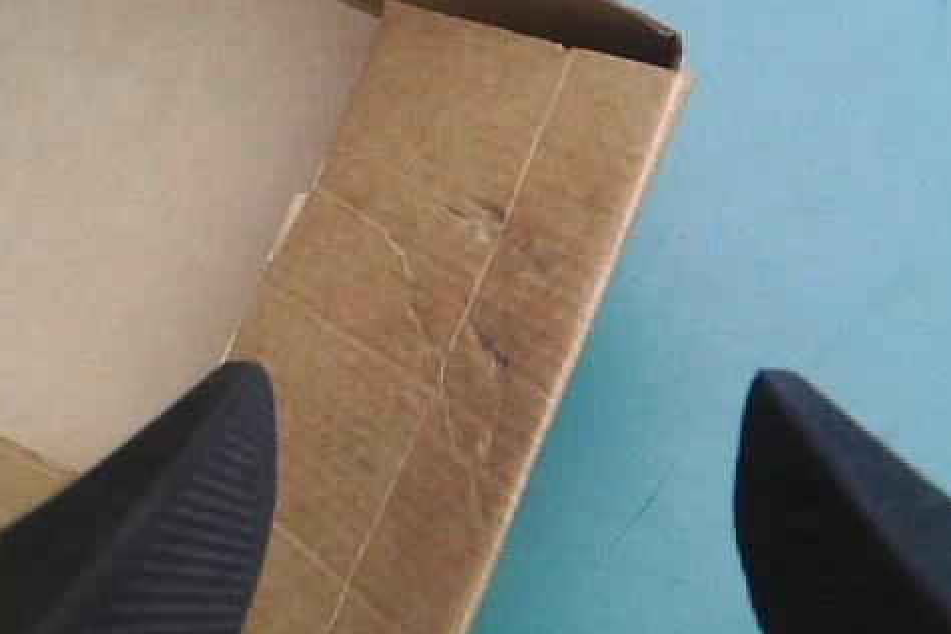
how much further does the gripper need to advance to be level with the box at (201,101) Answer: about 20.2 centimeters
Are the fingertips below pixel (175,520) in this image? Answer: no
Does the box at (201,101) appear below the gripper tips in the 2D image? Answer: no
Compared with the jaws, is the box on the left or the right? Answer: left
